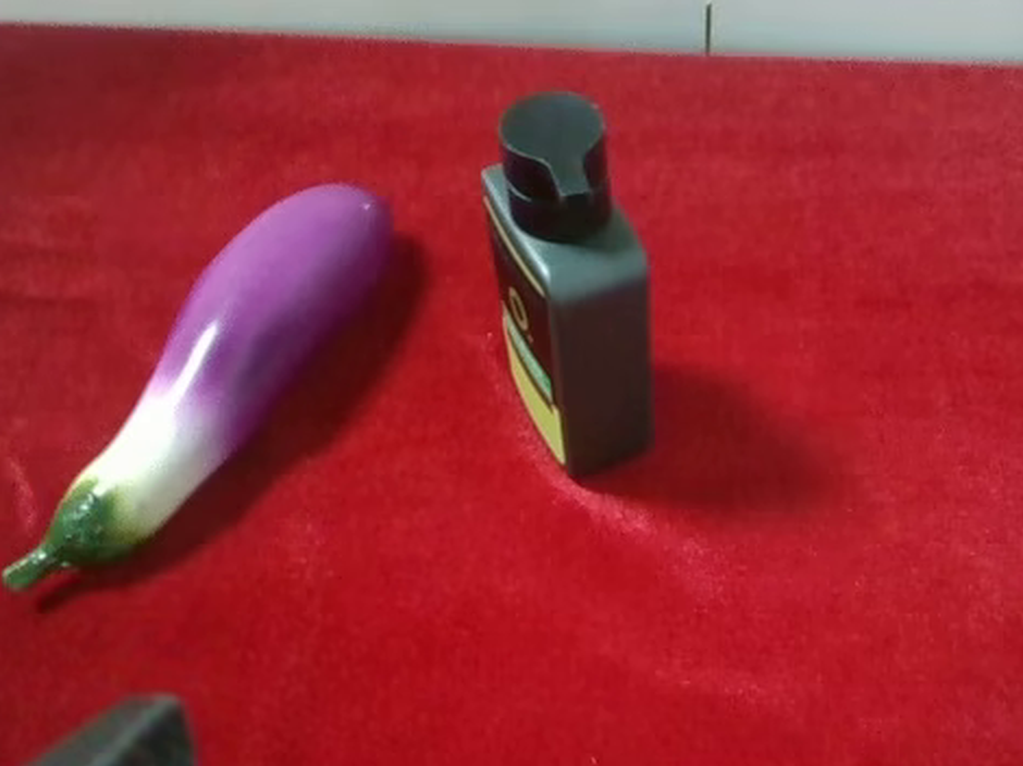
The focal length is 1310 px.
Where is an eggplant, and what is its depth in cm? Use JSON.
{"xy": [210, 364], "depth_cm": 44.3}
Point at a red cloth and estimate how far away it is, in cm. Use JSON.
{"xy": [939, 638], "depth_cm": 41.5}
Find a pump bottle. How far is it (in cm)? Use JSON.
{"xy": [573, 318], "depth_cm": 38.6}
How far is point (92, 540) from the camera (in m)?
0.421
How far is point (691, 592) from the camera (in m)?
0.427
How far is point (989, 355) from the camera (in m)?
0.488
